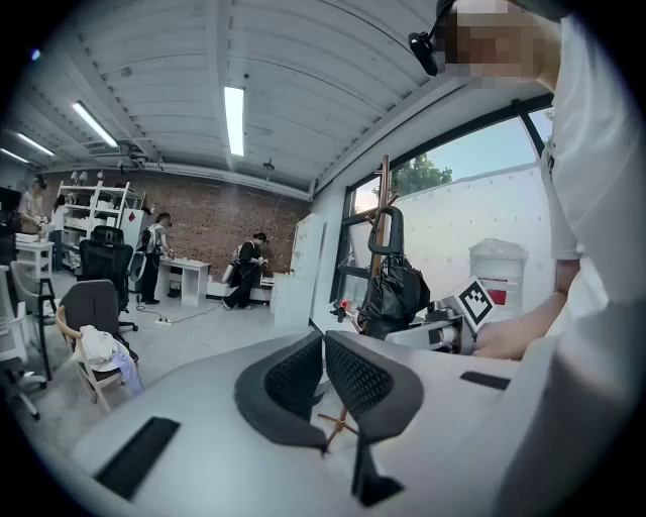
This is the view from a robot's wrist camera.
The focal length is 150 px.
> nearer the camera? the umbrella at <396, 288> or the spot at pixel <225, 266>
umbrella at <396, 288>
> How far does the spot at pixel <335, 238> lie from the point of view of this shot? Use centimeters. Leave out the unit.
260
> From where this photo was taken, how far away is the spot at pixel <434, 160>? Use centimeters. Leave out the unit.
123
